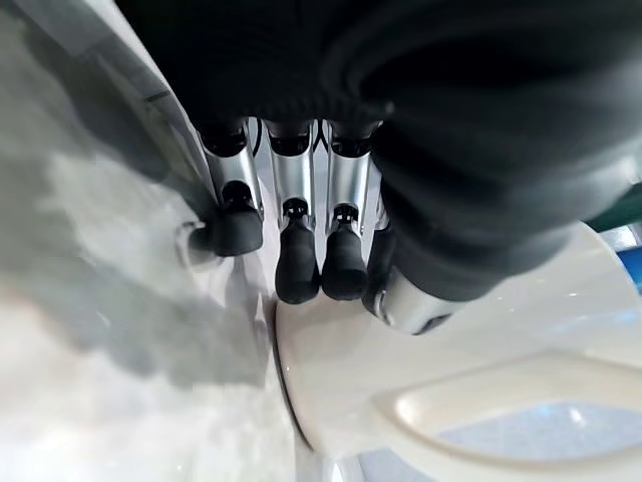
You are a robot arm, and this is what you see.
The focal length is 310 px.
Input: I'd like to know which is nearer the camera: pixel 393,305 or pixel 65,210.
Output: That's pixel 65,210.
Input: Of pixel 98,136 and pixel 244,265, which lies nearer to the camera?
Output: That's pixel 98,136.
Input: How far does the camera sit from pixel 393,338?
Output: That's 5.8 inches.
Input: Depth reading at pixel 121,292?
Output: Estimated at 2.7 inches.
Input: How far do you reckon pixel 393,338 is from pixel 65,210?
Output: About 5.0 inches, straight-line.
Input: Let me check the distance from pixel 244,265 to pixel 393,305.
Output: Somewhere around 3.3 inches.
